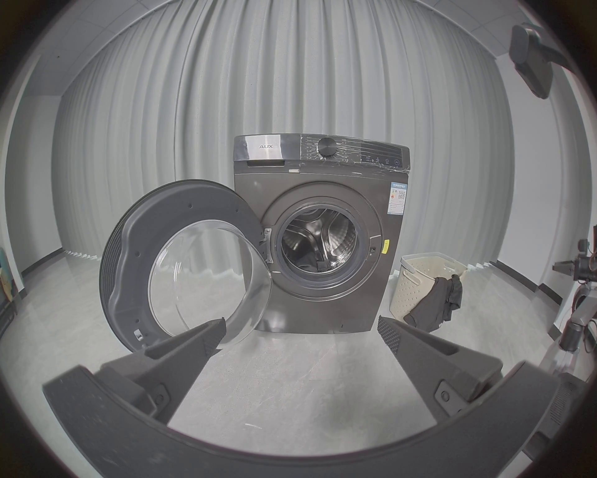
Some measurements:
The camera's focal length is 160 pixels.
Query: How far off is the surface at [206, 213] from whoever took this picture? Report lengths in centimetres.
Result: 31.4 centimetres.
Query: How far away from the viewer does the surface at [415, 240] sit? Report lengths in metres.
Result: 1.127 metres.
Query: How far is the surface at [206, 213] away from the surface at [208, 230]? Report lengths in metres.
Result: 0.038 metres.
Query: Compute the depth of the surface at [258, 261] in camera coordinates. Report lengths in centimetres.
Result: 42.5 centimetres.
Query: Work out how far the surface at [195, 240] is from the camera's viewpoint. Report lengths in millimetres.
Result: 296 millimetres.
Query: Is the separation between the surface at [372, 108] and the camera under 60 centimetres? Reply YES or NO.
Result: NO.
